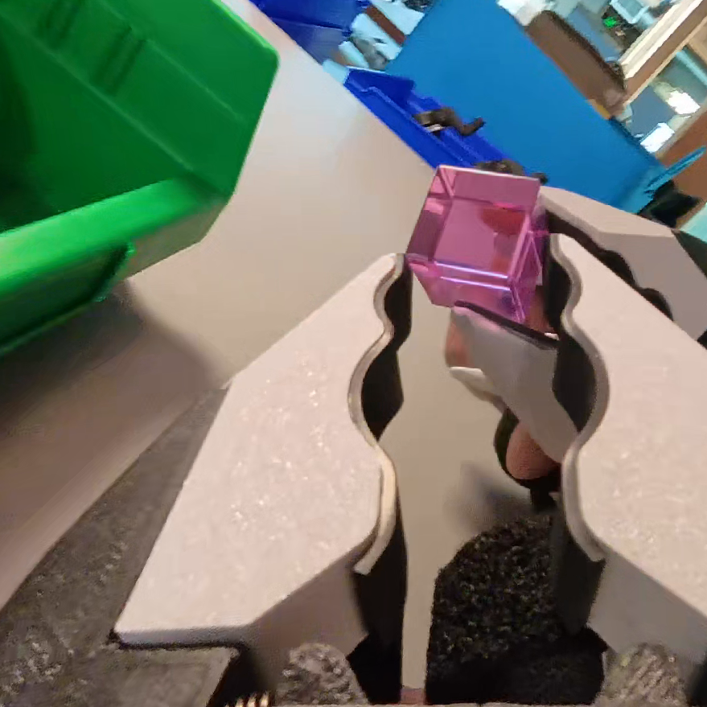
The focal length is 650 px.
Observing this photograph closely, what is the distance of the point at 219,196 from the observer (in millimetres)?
247

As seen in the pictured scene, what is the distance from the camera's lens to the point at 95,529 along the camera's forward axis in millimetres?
82

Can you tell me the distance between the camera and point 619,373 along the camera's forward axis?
0.09 meters

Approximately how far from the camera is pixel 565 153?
2.665ft

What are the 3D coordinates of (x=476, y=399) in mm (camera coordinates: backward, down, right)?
(-369, 26, 74)

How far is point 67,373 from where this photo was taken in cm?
22.5

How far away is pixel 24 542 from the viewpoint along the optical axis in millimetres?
184

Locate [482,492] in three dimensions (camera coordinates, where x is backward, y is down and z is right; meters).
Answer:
(-0.309, 0.066, 0.065)

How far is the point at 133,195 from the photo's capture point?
8.61 inches

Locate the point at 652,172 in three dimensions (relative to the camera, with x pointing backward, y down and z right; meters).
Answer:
(-0.776, -0.238, 0.394)

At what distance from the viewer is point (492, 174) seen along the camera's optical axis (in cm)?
13.9

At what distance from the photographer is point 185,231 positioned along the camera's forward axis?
0.24m
